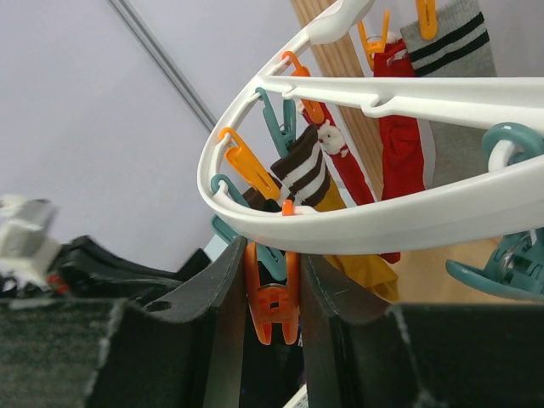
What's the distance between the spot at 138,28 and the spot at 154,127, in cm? Somewhere around 22.5 cm.
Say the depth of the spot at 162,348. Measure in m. 0.042 m.
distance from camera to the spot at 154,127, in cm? Its depth is about 83.7 cm.
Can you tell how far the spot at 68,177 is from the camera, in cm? It's 72.0 cm away.
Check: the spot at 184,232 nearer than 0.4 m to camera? Nope.
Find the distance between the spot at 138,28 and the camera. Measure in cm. Approximately 76.2 cm.
